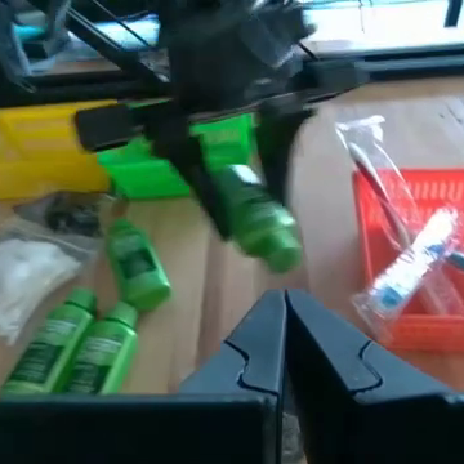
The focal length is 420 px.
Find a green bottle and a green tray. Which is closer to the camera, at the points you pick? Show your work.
Green bottle: at (99, 369), depth ≈ 27.3 cm
Green tray: at (145, 175), depth ≈ 40.4 cm
Depths: 27.3 < 40.4
Answer: green bottle
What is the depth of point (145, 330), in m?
0.32
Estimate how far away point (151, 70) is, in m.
0.58
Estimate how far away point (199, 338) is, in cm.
30.8
